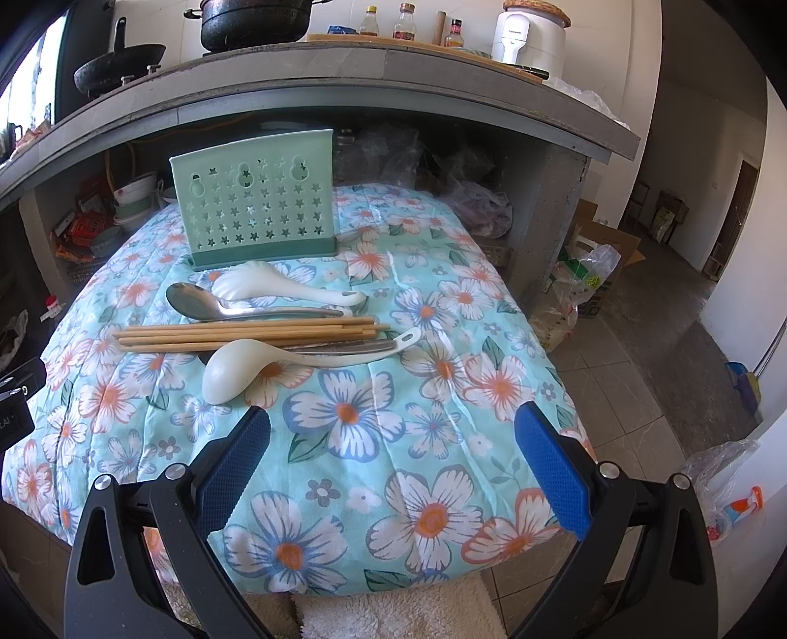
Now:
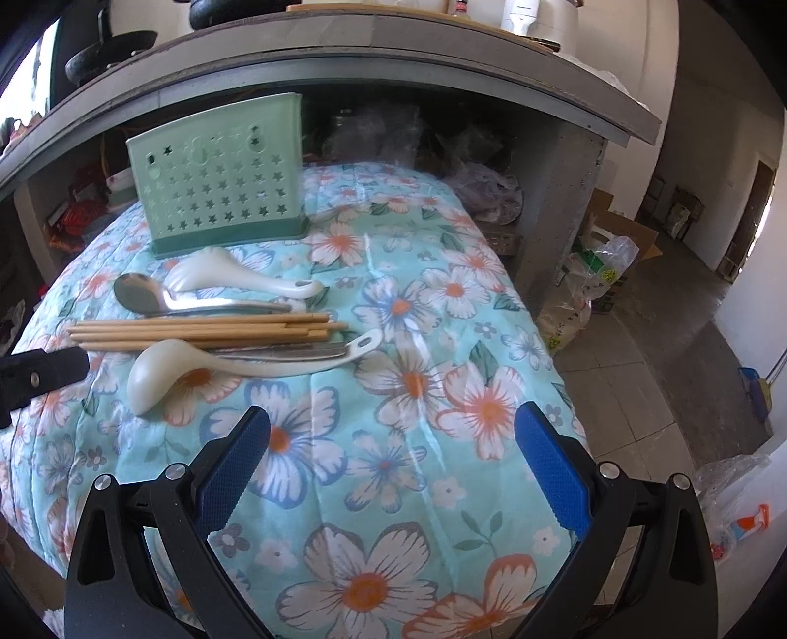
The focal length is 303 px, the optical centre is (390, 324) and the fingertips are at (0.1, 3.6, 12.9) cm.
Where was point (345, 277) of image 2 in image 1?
[379, 288]
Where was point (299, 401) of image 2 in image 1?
[363, 383]
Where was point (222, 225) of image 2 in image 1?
[262, 242]
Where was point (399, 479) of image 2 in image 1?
[444, 435]
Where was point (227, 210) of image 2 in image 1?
[268, 229]
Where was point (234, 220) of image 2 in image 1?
[274, 238]
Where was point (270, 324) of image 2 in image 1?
[328, 326]
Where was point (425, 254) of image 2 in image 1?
[439, 269]
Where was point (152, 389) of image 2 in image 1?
[235, 380]
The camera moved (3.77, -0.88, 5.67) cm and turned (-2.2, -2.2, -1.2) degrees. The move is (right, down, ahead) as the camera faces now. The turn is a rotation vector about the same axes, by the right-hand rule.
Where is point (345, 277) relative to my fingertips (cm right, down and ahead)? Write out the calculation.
Same point in image 1: (379, 288)
Lens distortion: small
Corrected for the turn = (379, 288) rotated by (2.2, 2.2, 1.2) degrees = (391, 276)
Disparity in x = 391 − 345 = 46 px
Pixels from centre = 391 − 390 = 1 px
Depth = (focal length × move right − pixels from centre × move ahead) ÷ disparity = (303 × 3.77 − 1 × 5.67) ÷ 46 = (1142.31 − 5.67) ÷ 46 = 1136.64 ÷ 46 = 24.7 cm
Right of the camera = (x − centre x) × depth ÷ focal length = (345 − 390) × 24.7 ÷ 303 = -3.7 cm
Down from the camera = (y − centre y) × depth ÷ focal length = (277 − 324) × 24.7 ÷ 303 = -3.8 cm
From the fingertips = (right, down, depth) − fingertips = (-3.7, -3.8, 24.7) − (0.1, 3.6, 12.9) = (-3.8, -7.4, 11.8) cm
Between the fingers? no
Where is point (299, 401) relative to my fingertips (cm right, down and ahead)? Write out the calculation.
Same point in image 1: (363, 383)
Lens distortion: small
Corrected for the turn = (363, 383) rotated by (2.2, 2.2, 1.2) degrees = (374, 370)
Disparity in x = 374 − 299 = 75 px
Pixels from centre = 374 − 390 = -16 px
Depth = (focal length × move right − pixels from centre × move ahead) ÷ disparity = (303 × 3.77 − (-16) × 5.67) ÷ 75 = (1142.31 − (-90.72)) ÷ 75 = 1233.03 ÷ 75 = 16.4 cm
Right of the camera ≈ -5.2 cm
Down from the camera ≈ 4.4 cm
From the fingertips = (right, down, depth) − fingertips = (-5.2, 4.4, 16.4) − (0.1, 3.6, 12.9) = (-5.3, 0.8, 3.5) cm
Between the fingers? no
